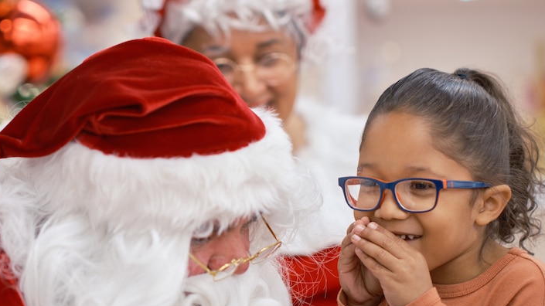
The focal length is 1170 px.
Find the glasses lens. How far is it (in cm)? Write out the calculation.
Position in the image: (417, 194)
Endpoints: (395, 191), (437, 198)
Size in pixels = √((437 − 395)² + (198 − 191)²) = 43 px
Physical size ≈ 4.1 cm
Distance = focal length × physical size / size in pixels = 1170 × 4.1 / 43 = 111.6 cm
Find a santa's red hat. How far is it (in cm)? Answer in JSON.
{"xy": [144, 137], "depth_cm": 107.4}
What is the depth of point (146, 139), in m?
1.07
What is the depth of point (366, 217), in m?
1.20
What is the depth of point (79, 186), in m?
1.08
